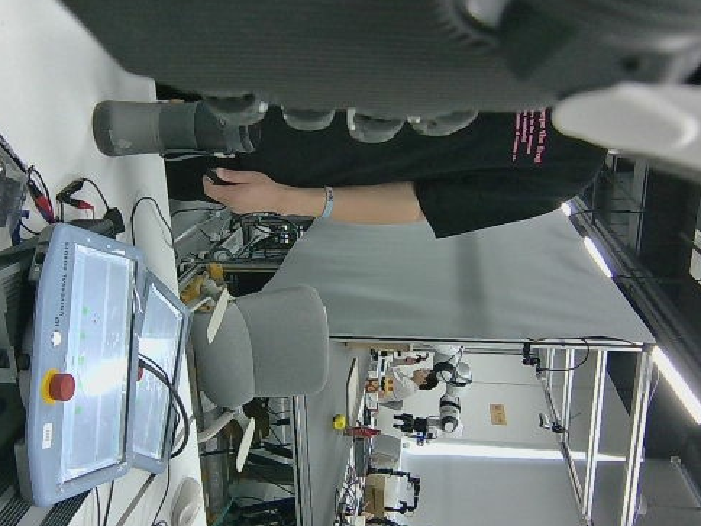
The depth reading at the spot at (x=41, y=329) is 67.0 cm.
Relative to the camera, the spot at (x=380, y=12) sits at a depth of 7.8 cm.
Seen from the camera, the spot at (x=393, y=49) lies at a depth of 8.6 cm.
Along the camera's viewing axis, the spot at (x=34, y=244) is 72.9 cm out.
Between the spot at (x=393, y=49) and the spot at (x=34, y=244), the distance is 73.7 cm.
